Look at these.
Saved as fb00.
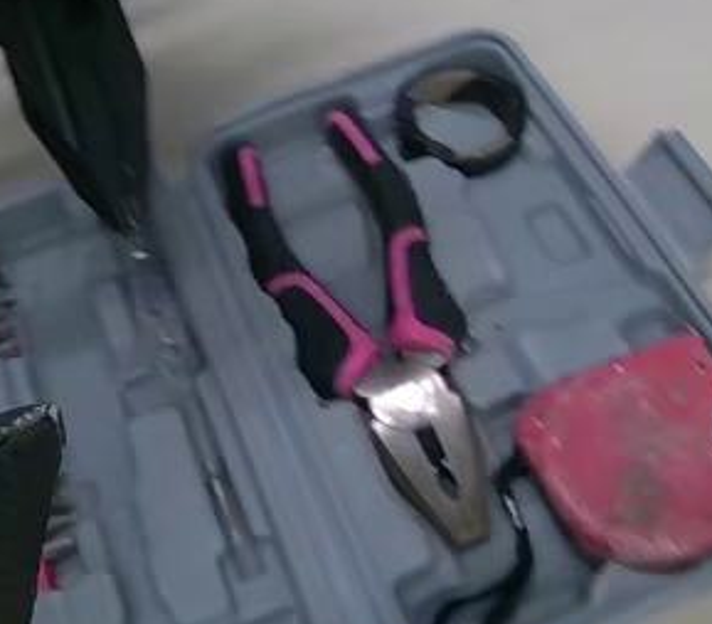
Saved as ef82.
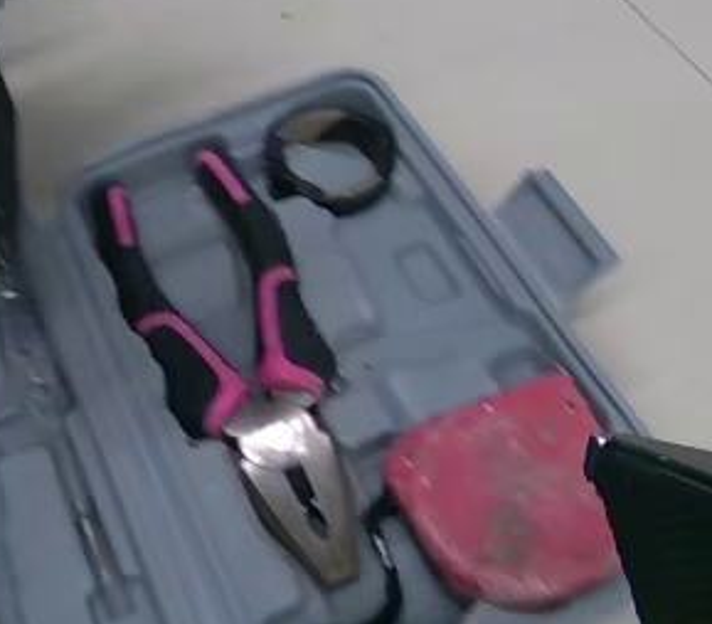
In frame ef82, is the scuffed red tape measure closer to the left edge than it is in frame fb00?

Yes

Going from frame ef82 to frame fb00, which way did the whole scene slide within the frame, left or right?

Right

